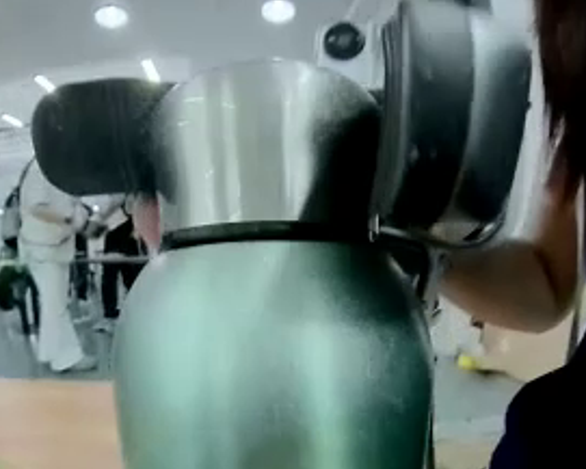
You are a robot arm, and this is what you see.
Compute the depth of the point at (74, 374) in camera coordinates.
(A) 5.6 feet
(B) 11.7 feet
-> A
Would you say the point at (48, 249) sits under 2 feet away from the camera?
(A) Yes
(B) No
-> B
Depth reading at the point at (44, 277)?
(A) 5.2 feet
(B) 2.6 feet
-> A
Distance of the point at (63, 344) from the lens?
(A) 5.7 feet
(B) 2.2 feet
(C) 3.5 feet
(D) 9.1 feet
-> A
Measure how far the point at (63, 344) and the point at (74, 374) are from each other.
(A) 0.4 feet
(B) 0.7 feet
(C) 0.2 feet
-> B
